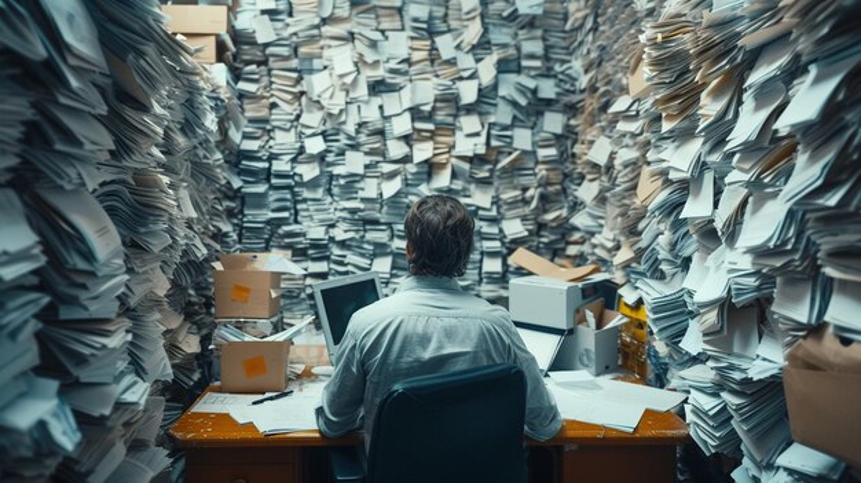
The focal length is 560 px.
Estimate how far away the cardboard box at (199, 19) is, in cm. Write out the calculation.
Edges: (166, 19), (228, 20)
Real span ≈ 32.8 cm
Apparent span = √((228 − 166)² + (20 − 19)²) = 62 px
Distance = focal length × real span / apparent span = 560 × 32.8 / 62 = 296.3 cm
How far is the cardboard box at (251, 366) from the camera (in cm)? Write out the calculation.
Edges: (219, 366), (287, 366)
Real span ≈ 23.4 cm
Apparent span = 287 − 219 = 68 px
Distance = focal length × real span / apparent span = 560 × 23.4 / 68 = 192.7 cm
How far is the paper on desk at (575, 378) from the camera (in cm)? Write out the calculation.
Edges: (547, 378), (595, 378)
Real span ≈ 18.0 cm
Apparent span = 595 − 547 = 48 px
Distance = focal length × real span / apparent span = 560 × 18.0 / 48 = 210.0 cm
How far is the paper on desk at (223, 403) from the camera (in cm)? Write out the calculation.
Edges: (190, 410), (264, 395)
Real span ≈ 24.6 cm
Apparent span = √((264 − 190)² + (410 − 395)²) = 76 px
Distance = focal length × real span / apparent span = 560 × 24.6 / 76 = 181.3 cm
